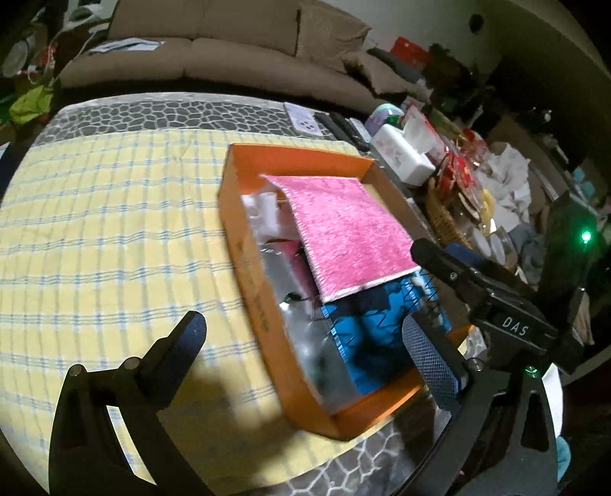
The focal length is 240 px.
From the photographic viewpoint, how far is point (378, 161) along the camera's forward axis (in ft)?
1.897

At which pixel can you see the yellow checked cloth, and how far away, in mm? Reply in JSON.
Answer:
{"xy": [115, 229], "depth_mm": 213}

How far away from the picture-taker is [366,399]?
0.565 feet

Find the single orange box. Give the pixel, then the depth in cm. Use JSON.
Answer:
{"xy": [244, 244], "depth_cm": 20.5}

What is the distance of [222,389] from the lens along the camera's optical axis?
18.1 centimetres

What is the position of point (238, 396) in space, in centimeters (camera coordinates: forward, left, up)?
(18.3, 6.1, -14.0)

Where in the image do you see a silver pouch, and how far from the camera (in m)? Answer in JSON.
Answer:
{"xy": [306, 324], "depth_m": 0.191}

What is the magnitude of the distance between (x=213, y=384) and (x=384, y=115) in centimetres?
78.0

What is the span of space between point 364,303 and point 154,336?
210mm

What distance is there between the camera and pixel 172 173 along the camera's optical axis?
11.53 inches

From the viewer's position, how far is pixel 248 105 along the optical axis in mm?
502

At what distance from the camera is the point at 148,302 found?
194 mm

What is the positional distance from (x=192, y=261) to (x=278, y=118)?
0.434 meters

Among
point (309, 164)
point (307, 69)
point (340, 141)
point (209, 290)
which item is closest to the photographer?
point (209, 290)

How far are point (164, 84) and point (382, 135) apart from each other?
873mm

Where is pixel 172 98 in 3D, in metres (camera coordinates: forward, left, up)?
(0.405, 0.304, 0.342)

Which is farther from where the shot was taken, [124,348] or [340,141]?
[340,141]

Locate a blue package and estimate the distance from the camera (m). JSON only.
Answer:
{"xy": [374, 328], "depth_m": 0.215}

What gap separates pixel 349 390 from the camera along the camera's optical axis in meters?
0.172

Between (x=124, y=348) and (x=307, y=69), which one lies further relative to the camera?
(x=307, y=69)

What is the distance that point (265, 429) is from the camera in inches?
6.75
